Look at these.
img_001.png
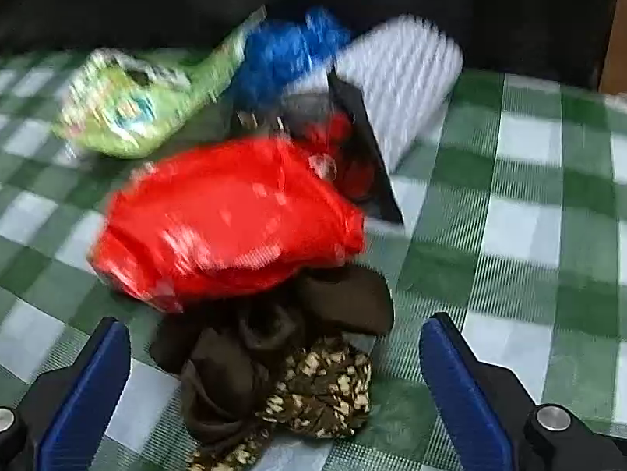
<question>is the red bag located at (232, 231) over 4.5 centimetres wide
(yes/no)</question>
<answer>Yes</answer>
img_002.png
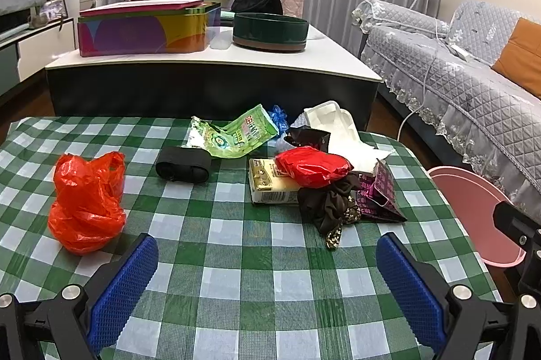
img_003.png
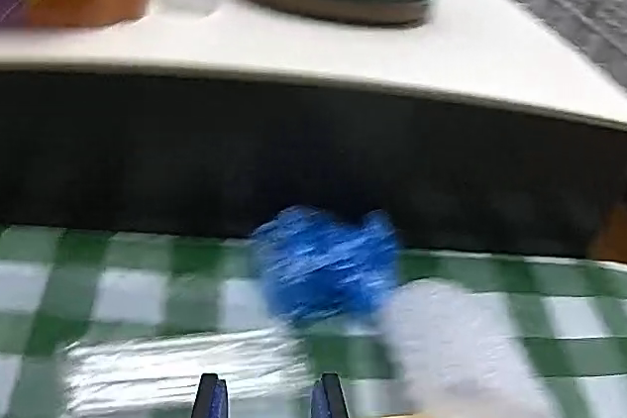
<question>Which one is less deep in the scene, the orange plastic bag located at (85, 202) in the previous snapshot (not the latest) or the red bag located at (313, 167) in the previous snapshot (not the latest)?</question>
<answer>The orange plastic bag</answer>
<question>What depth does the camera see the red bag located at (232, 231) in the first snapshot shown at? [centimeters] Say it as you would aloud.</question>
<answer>Twelve centimetres</answer>
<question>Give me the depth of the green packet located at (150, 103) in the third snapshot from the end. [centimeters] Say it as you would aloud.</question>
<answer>Twenty-five centimetres</answer>
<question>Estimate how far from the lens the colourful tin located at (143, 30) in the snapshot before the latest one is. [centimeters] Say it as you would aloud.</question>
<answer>Thirty-seven centimetres</answer>
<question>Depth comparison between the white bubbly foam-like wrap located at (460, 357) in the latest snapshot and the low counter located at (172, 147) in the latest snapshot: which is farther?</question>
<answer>The low counter</answer>
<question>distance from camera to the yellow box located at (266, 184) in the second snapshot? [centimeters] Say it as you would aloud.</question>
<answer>Twenty-eight centimetres</answer>
